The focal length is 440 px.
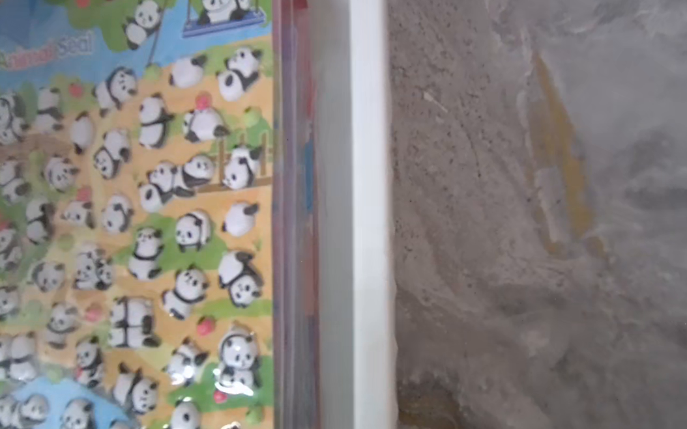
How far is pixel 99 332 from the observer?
11.9cm

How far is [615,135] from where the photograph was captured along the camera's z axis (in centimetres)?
10.6

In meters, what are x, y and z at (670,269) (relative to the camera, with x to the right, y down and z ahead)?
(0.077, 0.012, 0.095)

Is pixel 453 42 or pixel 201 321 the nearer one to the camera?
pixel 201 321

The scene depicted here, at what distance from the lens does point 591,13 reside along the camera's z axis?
0.114 meters

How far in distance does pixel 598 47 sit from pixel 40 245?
0.520 feet

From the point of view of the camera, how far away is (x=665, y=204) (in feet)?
0.322

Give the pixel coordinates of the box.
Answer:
(365, 211)

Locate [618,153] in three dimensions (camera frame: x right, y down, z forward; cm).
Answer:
(6.9, -1.4, 10.5)

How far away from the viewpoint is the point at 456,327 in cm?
11.8

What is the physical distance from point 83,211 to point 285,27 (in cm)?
7.1

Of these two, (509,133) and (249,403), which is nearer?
(249,403)

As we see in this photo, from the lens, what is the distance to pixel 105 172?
124 millimetres

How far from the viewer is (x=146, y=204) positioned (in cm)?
11.8

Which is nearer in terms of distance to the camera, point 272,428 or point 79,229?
point 272,428

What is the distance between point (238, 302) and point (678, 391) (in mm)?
104

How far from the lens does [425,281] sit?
12.5cm

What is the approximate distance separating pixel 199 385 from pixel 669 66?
5.28 inches

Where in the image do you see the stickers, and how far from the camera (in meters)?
(131, 252), 0.118 meters
